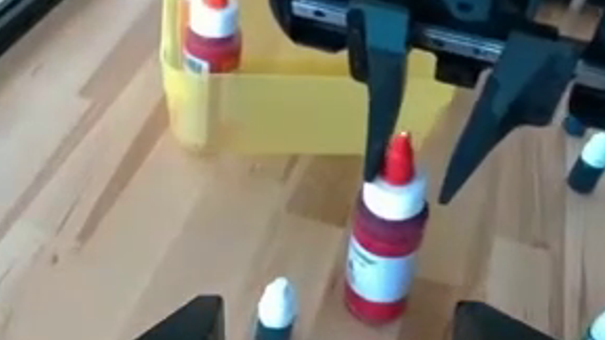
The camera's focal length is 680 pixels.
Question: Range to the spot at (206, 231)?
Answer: 0.400 m.

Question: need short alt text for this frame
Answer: Gripper at a red squeeze bottle

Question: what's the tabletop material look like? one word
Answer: Wood

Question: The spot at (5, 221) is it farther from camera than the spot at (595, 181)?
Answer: No.

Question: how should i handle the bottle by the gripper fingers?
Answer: Grip it gently and keep it upright so it doesn't get squeezed or tip over.

